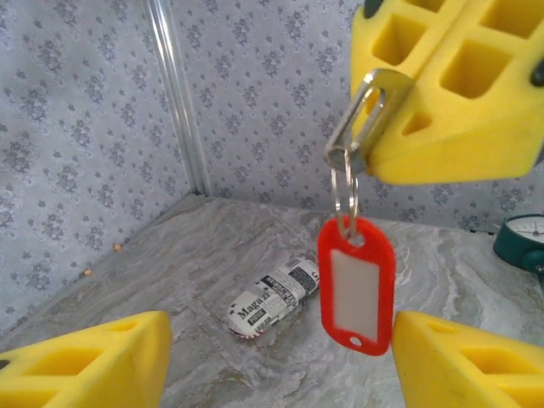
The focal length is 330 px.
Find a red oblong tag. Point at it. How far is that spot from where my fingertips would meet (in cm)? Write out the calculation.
Where the fingertips would meet: pixel (280, 330), depth ≈ 9.3 cm
Red oblong tag: pixel (355, 274), depth ≈ 8.5 cm
Forward = object depth - fingertip depth = 8.5 - 9.3 = -0.8 cm
Right of the fingertips ≈ 1.9 cm
Down from the fingertips ≈ -1.7 cm
Distance = √(forward² + right² + down²) = √((-0.8)² + 1.9² + (-1.7)²) = 2.7 cm
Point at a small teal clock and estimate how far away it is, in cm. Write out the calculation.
Position in the image: (518, 246)
Opposite edges: (518, 216), (518, 267)
Size in the image = 267 - 216 = 51 px
Physical size ≈ 8.2 cm
Depth = focal length × physical size / size in the image = 330 × 8.2 / 51 = 53.1 cm
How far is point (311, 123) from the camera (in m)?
0.708
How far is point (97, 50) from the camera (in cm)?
61.2
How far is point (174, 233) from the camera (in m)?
0.701
